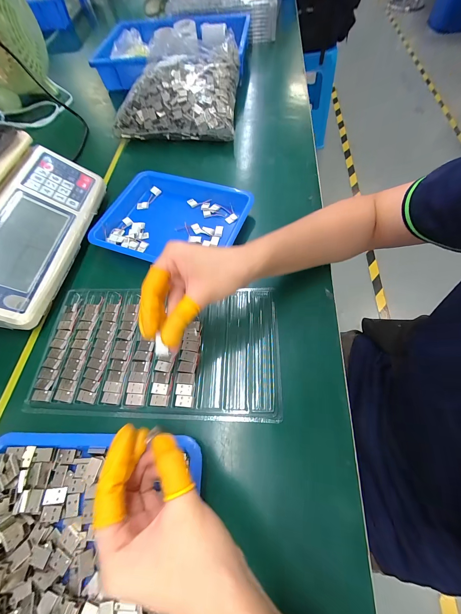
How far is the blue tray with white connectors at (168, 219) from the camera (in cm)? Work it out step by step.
Edge pixels: (88, 240), (253, 196)
True size: about 26.5 cm
Size in pixels = sqrt((253 - 88)^2 + (240 - 196)^2) = 171 px
Focal length: about 250 px
Depth = focal length * true size / size in pixels = 250 * 26.5 / 171 = 38.7 cm
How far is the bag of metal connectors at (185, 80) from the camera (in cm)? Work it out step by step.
Edge pixels: (118, 110), (234, 110)
True size: about 23.2 cm
Size in pixels = 234 - 118 = 116 px
Depth = focal length * true size / size in pixels = 250 * 23.2 / 116 = 50.0 cm
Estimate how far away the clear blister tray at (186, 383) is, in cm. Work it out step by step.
Edge pixels: (40, 361), (279, 361)
True size: about 29.1 cm
Size in pixels = 279 - 40 = 239 px
Depth = focal length * true size / size in pixels = 250 * 29.1 / 239 = 30.4 cm
